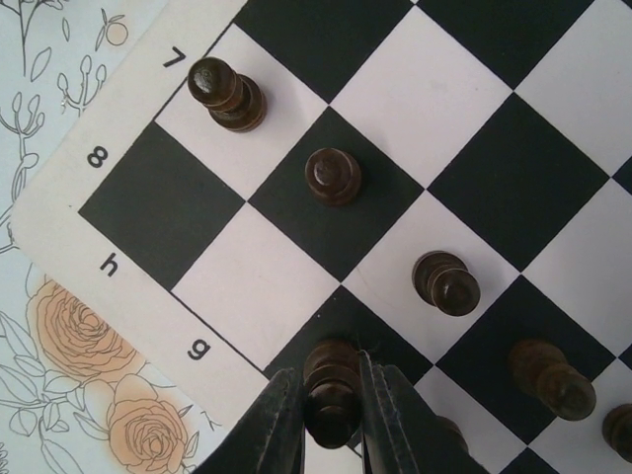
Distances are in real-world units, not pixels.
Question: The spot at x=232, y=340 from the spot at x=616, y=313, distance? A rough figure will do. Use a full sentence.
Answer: The actual distance between the spot at x=232, y=340 and the spot at x=616, y=313 is close to 114 mm.

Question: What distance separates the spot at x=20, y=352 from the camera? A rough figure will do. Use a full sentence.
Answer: From the lens, the spot at x=20, y=352 is about 139 mm away.

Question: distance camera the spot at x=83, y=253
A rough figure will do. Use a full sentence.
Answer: The spot at x=83, y=253 is at a depth of 133 mm.

